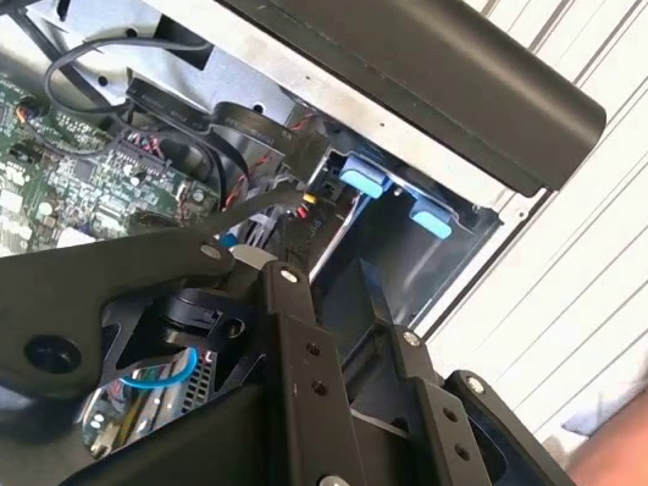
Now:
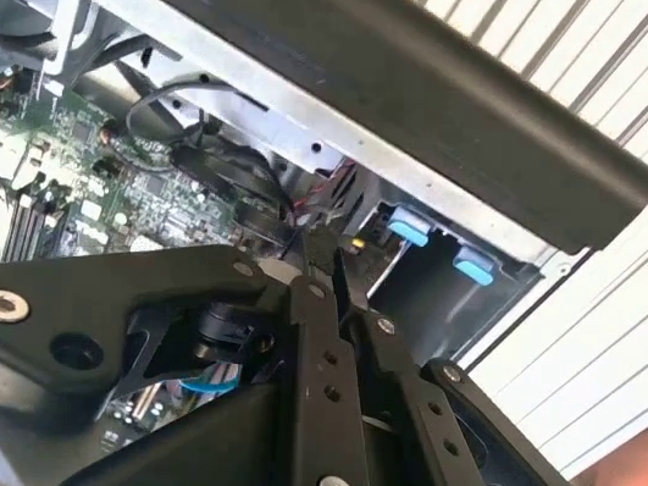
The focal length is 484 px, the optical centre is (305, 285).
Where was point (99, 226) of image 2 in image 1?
[21, 219]
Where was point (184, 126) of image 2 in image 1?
[113, 104]
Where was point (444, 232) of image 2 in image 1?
[398, 187]
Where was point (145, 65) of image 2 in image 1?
[63, 17]
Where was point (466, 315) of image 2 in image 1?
[424, 279]
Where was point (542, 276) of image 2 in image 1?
[500, 222]
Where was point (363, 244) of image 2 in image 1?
[314, 200]
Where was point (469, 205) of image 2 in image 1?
[425, 148]
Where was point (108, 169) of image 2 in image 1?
[27, 153]
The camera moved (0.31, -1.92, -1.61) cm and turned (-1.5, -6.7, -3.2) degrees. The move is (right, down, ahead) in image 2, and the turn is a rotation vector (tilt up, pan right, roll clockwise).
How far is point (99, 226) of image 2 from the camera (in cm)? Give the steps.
Same point in image 1: (21, 219)
Lens distortion: small
Corrected for the turn = (21, 219) rotated by (1.5, 6.7, 3.2) degrees = (96, 197)
Disparity in y = 197 − 226 = -29 px
Pixels from centre = 197 − 285 = -88 px
Depth = (focal length × move down − pixels from centre × move ahead) / disparity = (484 × (-1.92) − (-88) × (-1.61)) / (-29) = (-929.28 − 141.68) / (-29) = -1070.96 / (-29) = 36.9 cm
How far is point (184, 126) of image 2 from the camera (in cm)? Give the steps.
Same point in image 1: (113, 104)
Lens distortion: small
Corrected for the turn = (113, 104) rotated by (1.5, 6.7, 3.2) degrees = (185, 88)
Disparity in y = 88 − 126 = -38 px
Pixels from centre = 88 − 285 = -197 px
Depth = (focal length × move down − pixels from centre × move ahead) / disparity = (484 × (-1.92) − (-197) × (-1.61)) / (-38) = (-929.28 − 317.17) / (-38) = -1246.45 / (-38) = 32.8 cm
